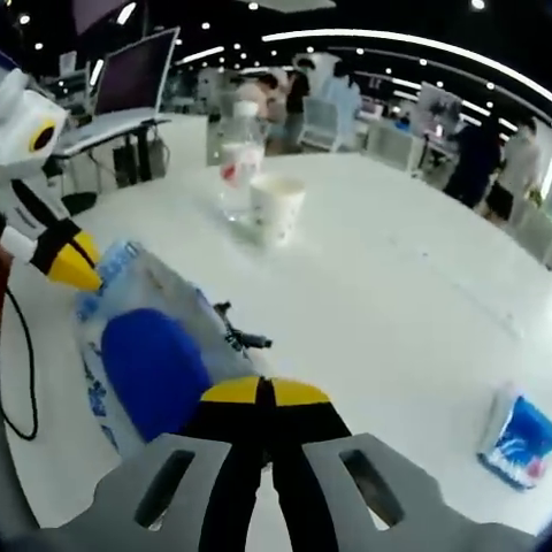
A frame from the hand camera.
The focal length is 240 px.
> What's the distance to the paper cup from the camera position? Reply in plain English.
In this image, the depth of the paper cup is roughly 10.3 inches.
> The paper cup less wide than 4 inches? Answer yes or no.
yes
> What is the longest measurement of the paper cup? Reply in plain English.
The estimated length of the paper cup is 3.5 inches.
